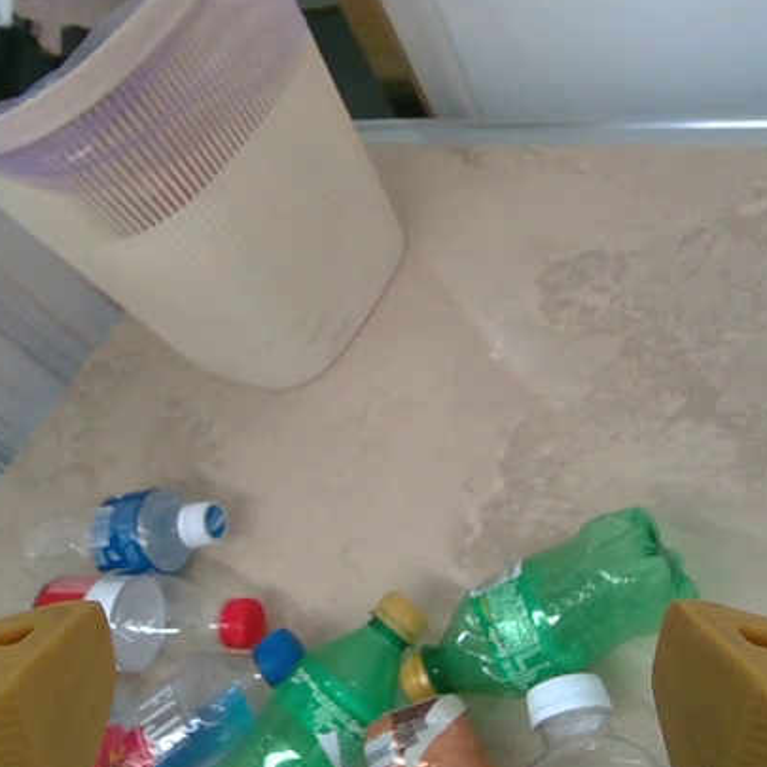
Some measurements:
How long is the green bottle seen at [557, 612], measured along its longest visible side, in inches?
Best guess, 6.2 in.
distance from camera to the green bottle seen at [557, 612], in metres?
That's 0.366 m.
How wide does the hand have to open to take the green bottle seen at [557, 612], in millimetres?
56 mm or so.
